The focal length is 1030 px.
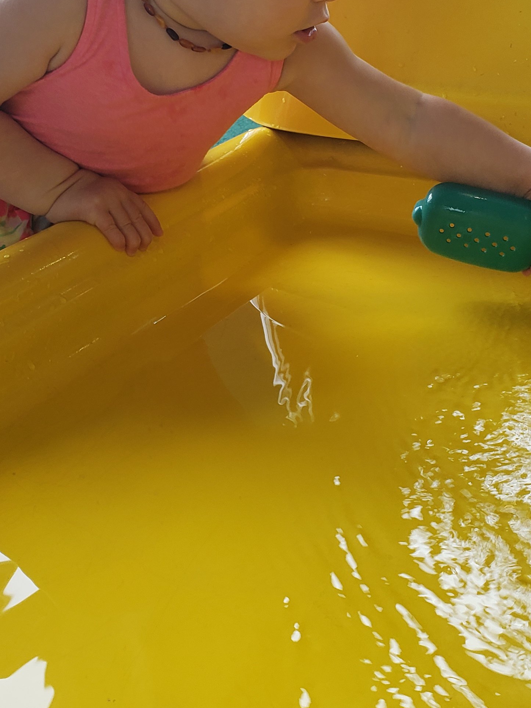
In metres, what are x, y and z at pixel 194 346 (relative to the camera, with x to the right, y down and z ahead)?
(-0.05, -0.01, 0.68)

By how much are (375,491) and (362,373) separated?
0.40 ft

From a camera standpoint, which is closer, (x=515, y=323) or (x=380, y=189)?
(x=515, y=323)

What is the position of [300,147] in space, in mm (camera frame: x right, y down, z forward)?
(30, -174, 853)

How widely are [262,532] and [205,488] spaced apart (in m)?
0.05

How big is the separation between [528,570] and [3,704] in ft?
0.73

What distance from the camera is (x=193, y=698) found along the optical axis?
41 cm

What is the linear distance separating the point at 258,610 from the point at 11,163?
401mm

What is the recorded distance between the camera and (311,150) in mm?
850

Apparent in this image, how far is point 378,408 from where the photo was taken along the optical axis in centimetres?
59

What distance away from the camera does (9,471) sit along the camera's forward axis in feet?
1.81

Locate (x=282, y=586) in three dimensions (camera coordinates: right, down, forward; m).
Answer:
(0.01, 0.10, 0.46)

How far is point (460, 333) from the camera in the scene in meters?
0.66

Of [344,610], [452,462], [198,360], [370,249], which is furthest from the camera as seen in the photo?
[370,249]

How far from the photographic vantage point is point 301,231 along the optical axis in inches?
33.2

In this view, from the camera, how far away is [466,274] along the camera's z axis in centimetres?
74

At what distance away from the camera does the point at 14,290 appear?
0.60 metres

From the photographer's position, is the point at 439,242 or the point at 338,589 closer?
the point at 338,589

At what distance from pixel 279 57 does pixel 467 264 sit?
200mm

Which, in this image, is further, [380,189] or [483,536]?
[380,189]

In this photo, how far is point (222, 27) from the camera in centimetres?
66

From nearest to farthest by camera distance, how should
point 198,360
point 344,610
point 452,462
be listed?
point 344,610 < point 452,462 < point 198,360

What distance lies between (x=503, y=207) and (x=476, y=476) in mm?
223
